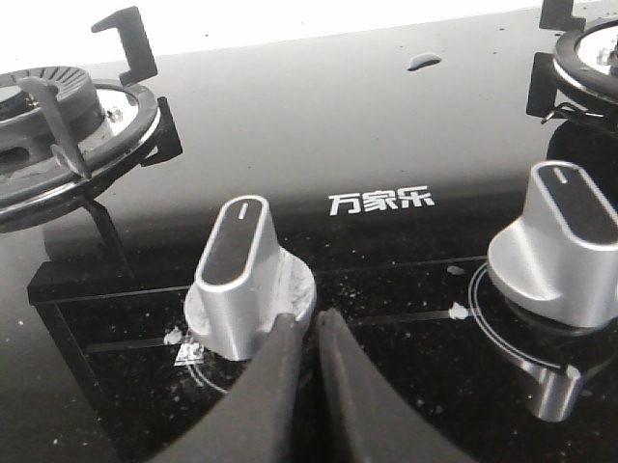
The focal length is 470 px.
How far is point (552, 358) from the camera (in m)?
0.143
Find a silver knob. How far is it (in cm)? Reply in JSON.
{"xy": [242, 275], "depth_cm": 12.7}
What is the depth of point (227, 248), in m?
0.136
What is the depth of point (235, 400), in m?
0.075
